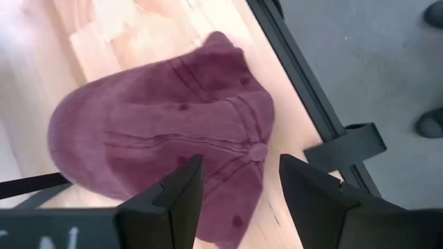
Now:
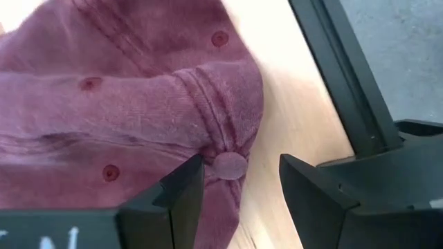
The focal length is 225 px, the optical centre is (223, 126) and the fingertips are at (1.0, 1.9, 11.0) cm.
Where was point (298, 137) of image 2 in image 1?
[291, 133]
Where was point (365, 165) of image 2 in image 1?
[328, 146]
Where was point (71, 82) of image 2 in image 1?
[174, 107]
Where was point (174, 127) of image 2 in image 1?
[229, 131]
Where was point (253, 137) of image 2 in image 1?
[270, 133]
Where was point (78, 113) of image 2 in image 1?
[178, 122]
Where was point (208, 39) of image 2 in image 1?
[238, 82]
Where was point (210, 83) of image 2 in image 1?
[246, 103]
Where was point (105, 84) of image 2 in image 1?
[192, 107]
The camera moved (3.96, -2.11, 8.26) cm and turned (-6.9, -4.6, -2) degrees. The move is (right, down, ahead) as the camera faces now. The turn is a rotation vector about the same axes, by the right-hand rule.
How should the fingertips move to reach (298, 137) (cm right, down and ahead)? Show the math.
In image 1: (291, 133)
Lens distortion: small
With the camera's turn undone = (291, 133) rotated by (6.9, 4.6, 2) degrees = (312, 108)
Parallax in y = 108 - 137 = -29 px
Pixels from centre = 108 - 126 = -18 px
Depth = (focal length · move down - pixels from centre · move ahead) / parallax = (225 · (-2.11) - (-18) · 8.26) / (-29) = (-474.75 - (-148.68)) / (-29) = -326.07 / (-29) = 11.2 cm
Right of the camera = (x - centre x) · depth / focal length = (298 - 223) · 11.2 / 225 = 3.7 cm
Down from the camera = (y - centre y) · depth / focal length = (137 - 126) · 11.2 / 225 = 0.5 cm
Offset = (right, down, depth) - fingertips = (3.7, 0.5, 11.2) - (1.0, 1.9, 11.0) = (2.7, -1.4, 0.2) cm
Is that point where the fingertips would close? maybe
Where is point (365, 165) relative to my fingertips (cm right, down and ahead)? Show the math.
In image 1: (328, 146)
Lens distortion: small
With the camera's turn undone = (328, 146) rotated by (6.9, 4.6, 2) degrees = (350, 123)
Parallax in y = 123 - 165 = -42 px
Pixels from centre = 123 - 126 = -3 px
Depth = (focal length · move down - pixels from centre · move ahead) / parallax = (225 · (-2.11) - (-3) · 8.26) / (-42) = (-474.75 - (-24.78)) / (-42) = -449.97 / (-42) = 10.7 cm
Right of the camera = (x - centre x) · depth / focal length = (365 - 223) · 10.7 / 225 = 6.8 cm
Down from the camera = (y - centre y) · depth / focal length = (165 - 126) · 10.7 / 225 = 1.9 cm
Offset = (right, down, depth) - fingertips = (6.8, 1.9, 10.7) - (1.0, 1.9, 11.0) = (5.8, 0.0, -0.3) cm
Is that point where the fingertips would close? no
